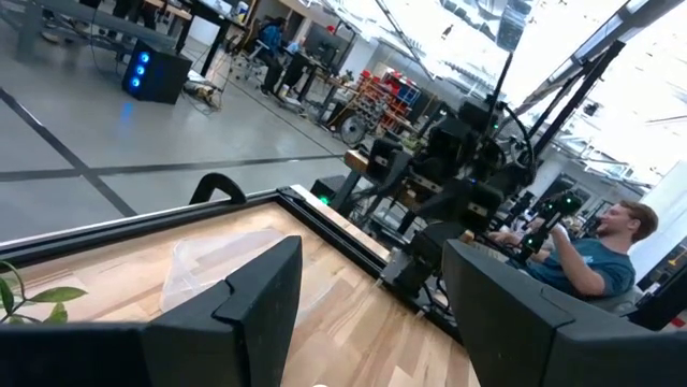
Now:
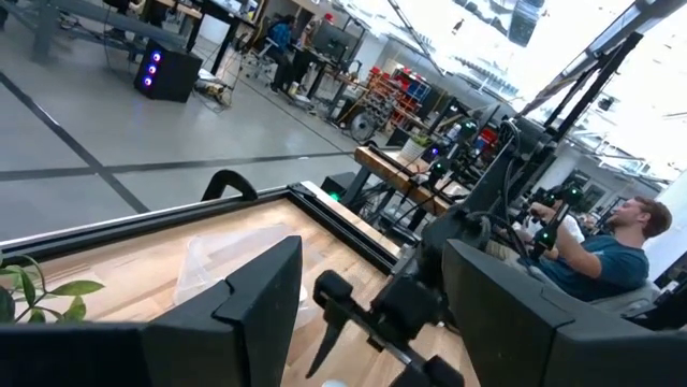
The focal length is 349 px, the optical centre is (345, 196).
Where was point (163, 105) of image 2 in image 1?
[151, 107]
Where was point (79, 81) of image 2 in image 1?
[65, 81]
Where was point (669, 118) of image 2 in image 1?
[650, 124]
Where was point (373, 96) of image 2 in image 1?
[363, 99]
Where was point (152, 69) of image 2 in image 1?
[141, 70]
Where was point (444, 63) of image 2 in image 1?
[434, 68]
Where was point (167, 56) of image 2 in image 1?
[156, 57]
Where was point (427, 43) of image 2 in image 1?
[417, 48]
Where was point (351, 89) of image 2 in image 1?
[342, 93]
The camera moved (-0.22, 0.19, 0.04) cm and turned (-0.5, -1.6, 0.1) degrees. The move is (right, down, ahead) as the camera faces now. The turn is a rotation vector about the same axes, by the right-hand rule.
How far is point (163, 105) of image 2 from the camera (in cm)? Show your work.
In image 1: (151, 107)
Lens distortion: small
With the camera's turn undone = (151, 107) rotated by (0.5, 1.6, -0.1) degrees = (163, 105)
Parallax in x = 163 - 163 = 0 px, too small to triangulate
Depth by eye ~ 344.1 cm
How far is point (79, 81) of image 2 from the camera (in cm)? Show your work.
In image 1: (65, 81)
Lens distortion: small
With the camera's turn undone = (65, 81) rotated by (0.5, 1.6, -0.1) degrees = (80, 81)
Parallax in x = 80 - 79 = 1 px, too small to triangulate
Depth by eye ~ 294.7 cm
